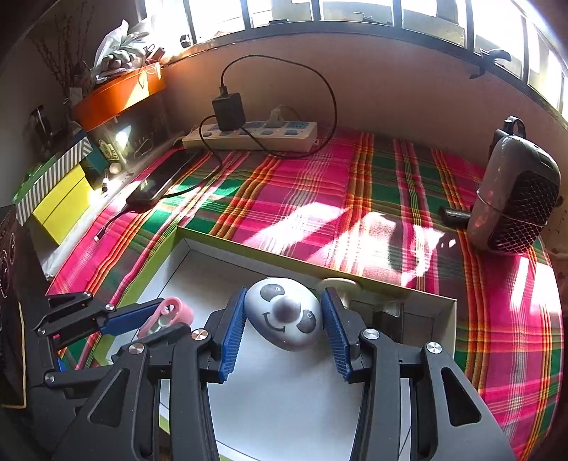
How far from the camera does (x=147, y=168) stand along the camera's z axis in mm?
389

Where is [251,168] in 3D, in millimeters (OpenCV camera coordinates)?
(-44, -98, 299)

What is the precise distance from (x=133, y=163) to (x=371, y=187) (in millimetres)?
496

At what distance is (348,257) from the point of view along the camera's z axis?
0.190 meters

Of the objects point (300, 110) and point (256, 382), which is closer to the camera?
point (256, 382)

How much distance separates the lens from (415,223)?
20.5 centimetres

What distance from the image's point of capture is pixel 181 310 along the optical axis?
0.133 metres

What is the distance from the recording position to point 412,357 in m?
0.064

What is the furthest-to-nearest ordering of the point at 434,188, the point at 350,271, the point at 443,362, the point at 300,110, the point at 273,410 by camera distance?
the point at 300,110 → the point at 434,188 → the point at 350,271 → the point at 273,410 → the point at 443,362

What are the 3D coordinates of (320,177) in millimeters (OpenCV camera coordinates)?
(49, -77, 267)

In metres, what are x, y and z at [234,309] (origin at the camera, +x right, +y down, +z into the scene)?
(-0.022, 0.034, 0.097)

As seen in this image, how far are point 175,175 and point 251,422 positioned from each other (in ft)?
1.081

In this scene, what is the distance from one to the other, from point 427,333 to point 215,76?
0.549 meters

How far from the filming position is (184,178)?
316 millimetres

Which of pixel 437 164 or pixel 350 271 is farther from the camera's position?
pixel 437 164

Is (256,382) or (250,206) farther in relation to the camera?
(250,206)

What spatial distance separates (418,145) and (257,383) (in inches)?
16.91

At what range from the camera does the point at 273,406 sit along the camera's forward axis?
116 millimetres

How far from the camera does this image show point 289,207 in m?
0.236

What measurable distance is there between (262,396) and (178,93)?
23.63 inches

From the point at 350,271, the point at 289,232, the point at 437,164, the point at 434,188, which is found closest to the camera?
the point at 350,271

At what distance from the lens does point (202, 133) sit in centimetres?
37.4

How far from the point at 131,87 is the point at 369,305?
541 mm
